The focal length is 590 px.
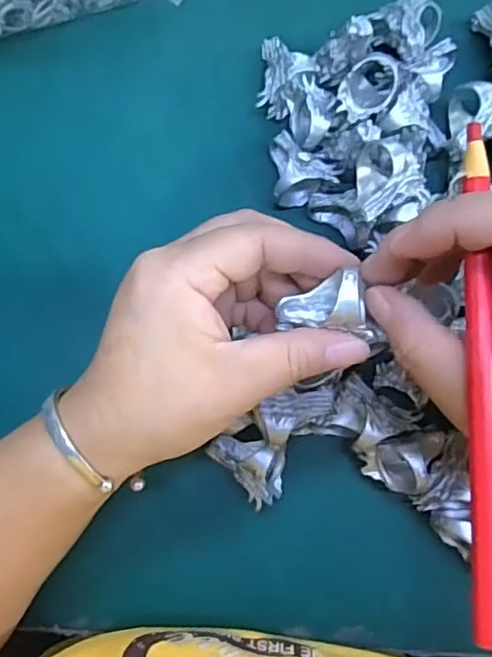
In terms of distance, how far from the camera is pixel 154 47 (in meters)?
0.323

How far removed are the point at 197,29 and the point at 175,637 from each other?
30.1 cm

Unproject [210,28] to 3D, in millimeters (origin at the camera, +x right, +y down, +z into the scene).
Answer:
(-20, -161, 323)

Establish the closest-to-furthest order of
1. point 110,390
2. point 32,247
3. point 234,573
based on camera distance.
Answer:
1. point 110,390
2. point 234,573
3. point 32,247

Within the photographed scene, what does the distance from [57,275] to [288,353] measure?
153 mm

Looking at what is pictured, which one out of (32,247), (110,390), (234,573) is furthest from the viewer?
(32,247)

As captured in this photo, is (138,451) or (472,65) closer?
(138,451)

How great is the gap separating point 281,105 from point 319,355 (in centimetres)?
15.3

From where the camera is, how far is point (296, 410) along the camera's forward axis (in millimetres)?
259

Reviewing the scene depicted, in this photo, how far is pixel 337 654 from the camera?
0.806 feet

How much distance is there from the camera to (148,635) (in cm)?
23.1

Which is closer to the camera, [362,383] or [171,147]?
[362,383]

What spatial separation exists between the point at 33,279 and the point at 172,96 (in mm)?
124

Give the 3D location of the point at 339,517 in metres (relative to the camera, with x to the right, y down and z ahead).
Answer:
(0.045, 0.092, 0.288)

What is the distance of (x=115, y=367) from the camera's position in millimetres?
208

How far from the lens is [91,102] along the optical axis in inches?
12.60

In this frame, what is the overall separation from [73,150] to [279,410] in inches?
7.19

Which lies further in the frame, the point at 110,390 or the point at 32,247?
the point at 32,247

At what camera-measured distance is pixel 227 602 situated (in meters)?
0.283

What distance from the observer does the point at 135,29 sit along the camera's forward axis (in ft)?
1.063

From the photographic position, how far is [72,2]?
0.313m

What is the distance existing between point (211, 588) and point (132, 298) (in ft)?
0.522

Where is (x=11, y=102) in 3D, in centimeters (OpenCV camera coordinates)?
(-13.0, -12.5, 32.1)
